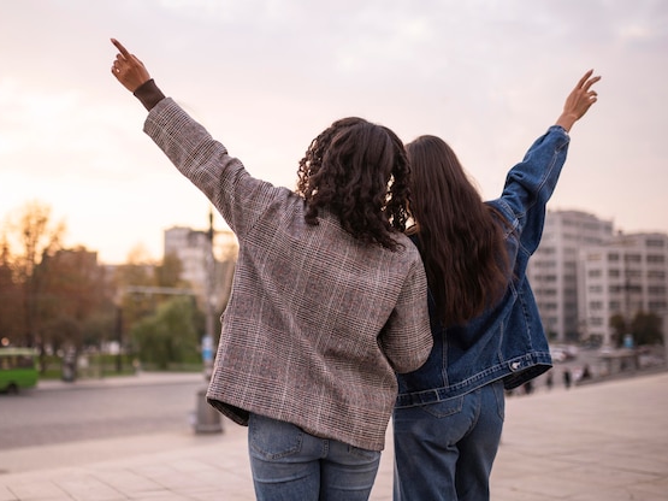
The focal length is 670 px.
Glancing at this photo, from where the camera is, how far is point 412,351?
6.27ft

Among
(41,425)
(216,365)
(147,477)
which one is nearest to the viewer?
(216,365)

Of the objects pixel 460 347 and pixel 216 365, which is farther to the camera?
pixel 460 347

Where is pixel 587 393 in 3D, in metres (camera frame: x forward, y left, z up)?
(15.17, -5.78, -3.25)

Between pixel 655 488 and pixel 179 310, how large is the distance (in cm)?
5226

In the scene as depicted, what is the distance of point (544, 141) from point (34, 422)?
19.8 m

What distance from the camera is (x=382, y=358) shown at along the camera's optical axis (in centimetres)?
183

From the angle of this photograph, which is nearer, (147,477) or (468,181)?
(468,181)

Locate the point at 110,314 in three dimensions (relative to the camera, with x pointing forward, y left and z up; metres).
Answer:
(58.67, 19.57, -5.63)

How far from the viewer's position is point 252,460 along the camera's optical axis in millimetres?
1758

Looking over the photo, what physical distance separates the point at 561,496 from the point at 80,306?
40755 mm

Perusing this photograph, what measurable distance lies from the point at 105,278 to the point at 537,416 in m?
43.6

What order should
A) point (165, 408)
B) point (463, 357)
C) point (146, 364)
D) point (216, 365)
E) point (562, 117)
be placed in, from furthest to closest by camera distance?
1. point (146, 364)
2. point (165, 408)
3. point (562, 117)
4. point (463, 357)
5. point (216, 365)

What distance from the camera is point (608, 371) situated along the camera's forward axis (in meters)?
44.3

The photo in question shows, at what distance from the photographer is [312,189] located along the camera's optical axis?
5.90ft

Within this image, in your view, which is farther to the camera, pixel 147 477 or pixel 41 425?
pixel 41 425

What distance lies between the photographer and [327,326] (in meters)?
1.76

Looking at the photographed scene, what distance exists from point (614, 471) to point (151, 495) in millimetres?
4150

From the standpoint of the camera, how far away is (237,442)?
9256 mm

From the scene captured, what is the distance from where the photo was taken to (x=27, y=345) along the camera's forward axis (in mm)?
40248

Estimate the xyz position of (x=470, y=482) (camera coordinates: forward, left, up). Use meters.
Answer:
(2.26, -0.46, -0.78)

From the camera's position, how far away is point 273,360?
5.69 ft

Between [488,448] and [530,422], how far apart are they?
8752 millimetres
